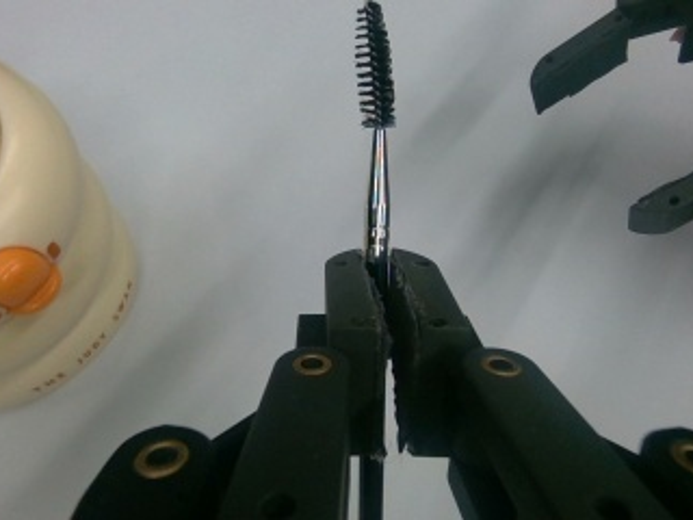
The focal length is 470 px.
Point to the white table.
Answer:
(200,131)

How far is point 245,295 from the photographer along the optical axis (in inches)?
8.60

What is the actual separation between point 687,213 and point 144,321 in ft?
0.700

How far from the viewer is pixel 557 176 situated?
0.278 meters

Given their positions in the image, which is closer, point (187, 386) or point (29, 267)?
point (29, 267)

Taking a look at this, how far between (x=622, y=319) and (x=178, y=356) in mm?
221

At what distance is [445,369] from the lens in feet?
0.255

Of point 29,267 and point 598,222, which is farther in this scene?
point 598,222

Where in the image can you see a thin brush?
[377, 131]

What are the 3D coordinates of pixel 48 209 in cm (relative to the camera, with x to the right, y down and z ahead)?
(-8.3, -1.4, 12.7)

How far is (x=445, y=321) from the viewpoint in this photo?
3.14 inches

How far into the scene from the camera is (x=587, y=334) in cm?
23.9

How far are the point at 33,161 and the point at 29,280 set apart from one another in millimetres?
33

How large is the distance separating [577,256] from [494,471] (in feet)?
0.738

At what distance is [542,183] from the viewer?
274 mm

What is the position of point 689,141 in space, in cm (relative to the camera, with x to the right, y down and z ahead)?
(22.3, -7.7, 30.8)

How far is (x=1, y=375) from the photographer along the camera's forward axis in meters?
0.151

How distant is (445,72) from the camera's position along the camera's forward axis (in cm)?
29.9
